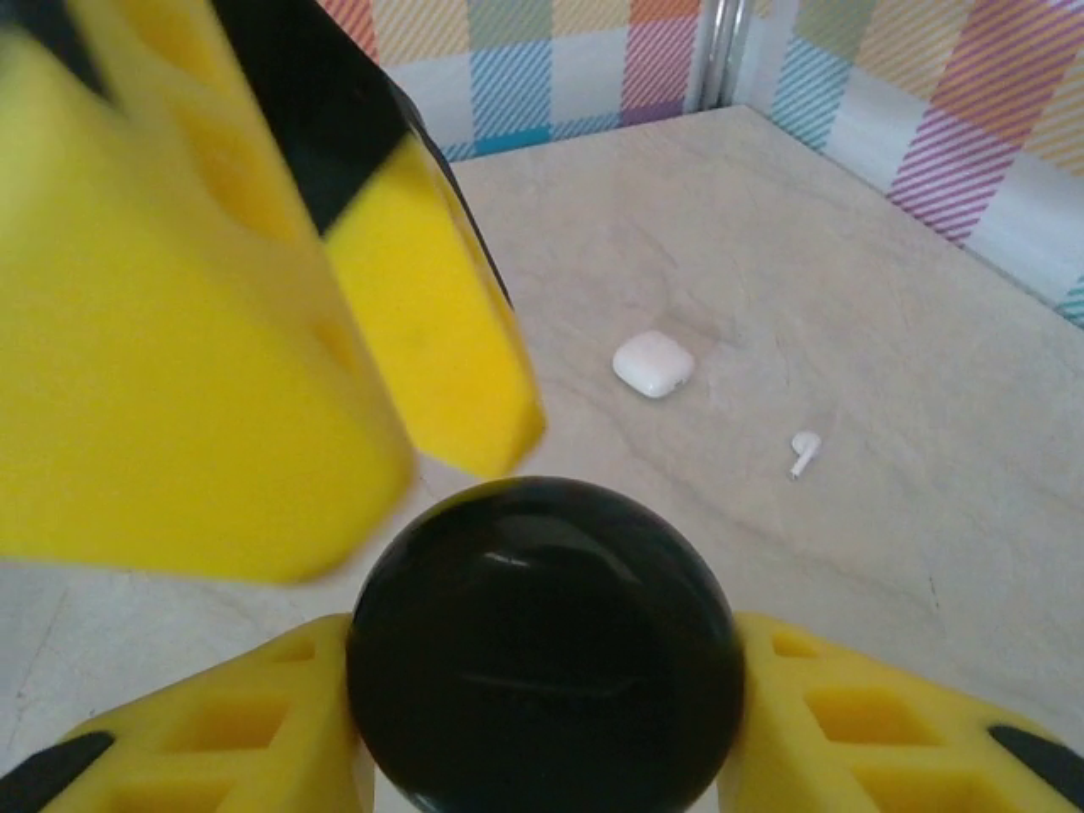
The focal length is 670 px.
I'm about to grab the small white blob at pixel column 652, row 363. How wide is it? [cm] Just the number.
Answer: 4.2
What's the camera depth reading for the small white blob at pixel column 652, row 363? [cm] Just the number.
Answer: 41.9
